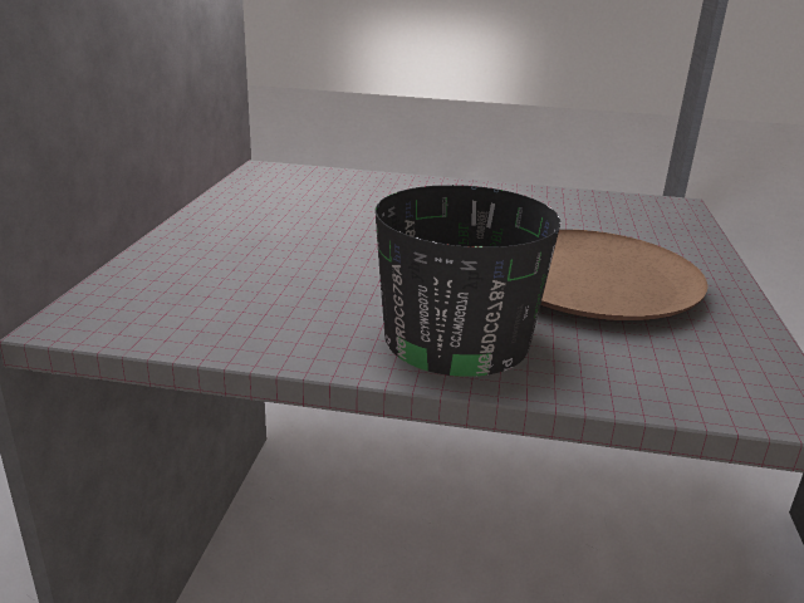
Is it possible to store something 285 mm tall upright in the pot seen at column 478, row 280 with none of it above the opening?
No
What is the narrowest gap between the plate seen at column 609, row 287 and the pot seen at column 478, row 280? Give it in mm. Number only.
23
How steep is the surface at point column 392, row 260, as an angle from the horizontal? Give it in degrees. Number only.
84
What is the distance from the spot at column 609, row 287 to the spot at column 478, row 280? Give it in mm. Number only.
296
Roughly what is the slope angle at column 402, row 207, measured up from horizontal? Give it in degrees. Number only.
85
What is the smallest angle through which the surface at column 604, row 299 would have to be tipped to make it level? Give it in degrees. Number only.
0
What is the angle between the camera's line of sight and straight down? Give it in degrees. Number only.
64
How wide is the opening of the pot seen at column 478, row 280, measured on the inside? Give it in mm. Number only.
172
